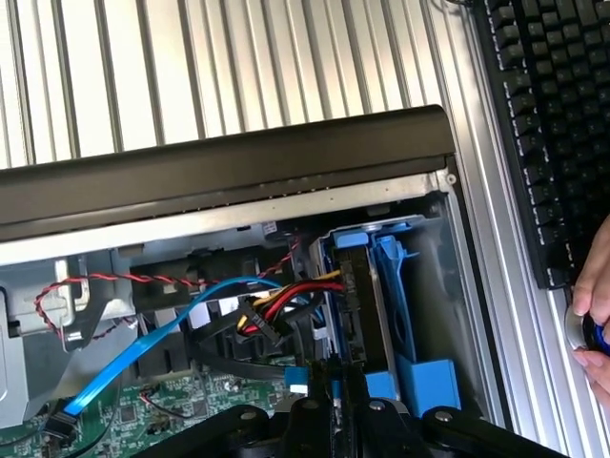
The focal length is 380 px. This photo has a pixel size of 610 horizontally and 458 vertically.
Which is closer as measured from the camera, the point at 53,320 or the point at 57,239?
the point at 57,239

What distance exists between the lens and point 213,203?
0.585 feet

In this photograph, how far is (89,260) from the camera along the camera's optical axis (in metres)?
0.20

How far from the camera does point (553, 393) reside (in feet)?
1.15

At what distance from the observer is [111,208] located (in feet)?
0.57

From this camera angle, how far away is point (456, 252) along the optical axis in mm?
189

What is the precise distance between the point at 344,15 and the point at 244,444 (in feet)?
1.31

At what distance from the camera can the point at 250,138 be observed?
18.5 cm

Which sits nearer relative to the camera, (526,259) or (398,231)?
(398,231)

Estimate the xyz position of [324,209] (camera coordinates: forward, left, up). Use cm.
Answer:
(18.1, -1.0, 1.2)

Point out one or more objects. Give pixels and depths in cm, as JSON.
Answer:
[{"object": "disk", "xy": [355, 315], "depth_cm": 19.4}]

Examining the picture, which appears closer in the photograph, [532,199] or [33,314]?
[33,314]

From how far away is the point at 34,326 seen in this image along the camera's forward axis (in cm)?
23.4

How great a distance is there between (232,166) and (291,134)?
0.03 m

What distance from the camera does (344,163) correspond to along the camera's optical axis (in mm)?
183

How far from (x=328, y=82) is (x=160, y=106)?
0.540 ft

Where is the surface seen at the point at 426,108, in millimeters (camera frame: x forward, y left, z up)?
(193, -63, 65)

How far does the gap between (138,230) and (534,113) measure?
353mm
